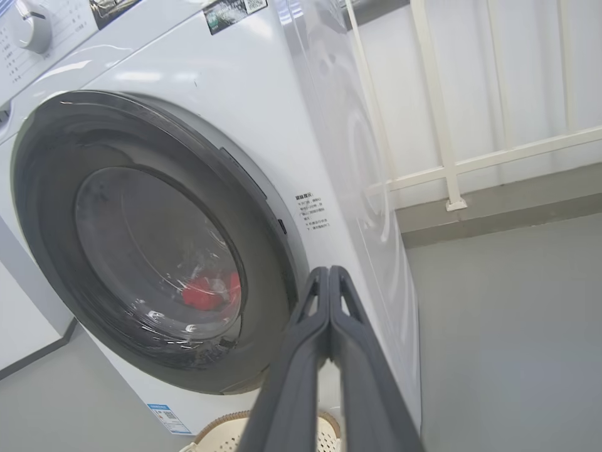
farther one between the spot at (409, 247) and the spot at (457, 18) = The spot at (409, 247)
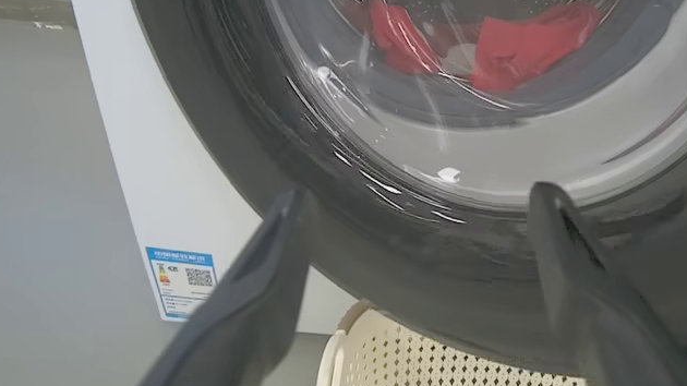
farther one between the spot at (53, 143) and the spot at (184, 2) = The spot at (53, 143)
